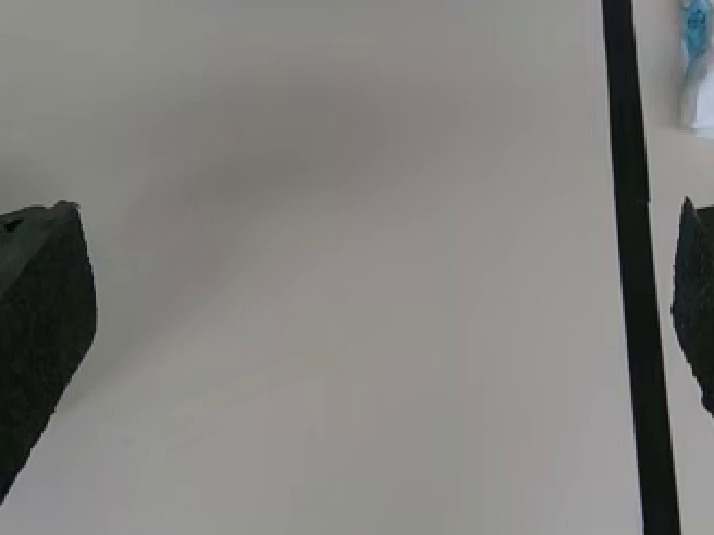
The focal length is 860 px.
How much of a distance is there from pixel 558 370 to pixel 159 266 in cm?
21.4

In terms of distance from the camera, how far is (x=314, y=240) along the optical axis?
1.520 feet

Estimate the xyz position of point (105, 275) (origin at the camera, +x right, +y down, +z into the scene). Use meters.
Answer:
(-0.131, 0.003, 0.467)

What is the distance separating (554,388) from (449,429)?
0.184 ft

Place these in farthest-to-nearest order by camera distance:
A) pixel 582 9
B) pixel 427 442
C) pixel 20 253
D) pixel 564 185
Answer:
pixel 582 9 → pixel 564 185 → pixel 427 442 → pixel 20 253

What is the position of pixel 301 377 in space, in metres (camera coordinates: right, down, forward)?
(-0.027, 0.054, 0.441)

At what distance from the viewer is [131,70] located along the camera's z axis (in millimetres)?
506

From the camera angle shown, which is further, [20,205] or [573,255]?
[20,205]

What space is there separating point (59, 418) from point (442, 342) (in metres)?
0.192

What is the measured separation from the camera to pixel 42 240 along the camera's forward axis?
10.6 cm

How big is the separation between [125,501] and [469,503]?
0.162 metres

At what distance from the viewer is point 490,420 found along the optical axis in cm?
42.7

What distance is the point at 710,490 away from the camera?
409 mm

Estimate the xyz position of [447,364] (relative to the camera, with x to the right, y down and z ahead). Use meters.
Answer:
(0.046, 0.048, 0.437)

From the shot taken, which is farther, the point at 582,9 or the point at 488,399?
the point at 582,9

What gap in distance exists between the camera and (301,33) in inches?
19.86

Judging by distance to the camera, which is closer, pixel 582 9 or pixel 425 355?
pixel 425 355

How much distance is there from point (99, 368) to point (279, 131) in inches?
6.15

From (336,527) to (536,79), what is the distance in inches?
10.42

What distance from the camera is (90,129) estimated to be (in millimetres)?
495

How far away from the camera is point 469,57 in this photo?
1.611 ft

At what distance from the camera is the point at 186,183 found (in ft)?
1.572

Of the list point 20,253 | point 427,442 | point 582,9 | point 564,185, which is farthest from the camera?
point 582,9
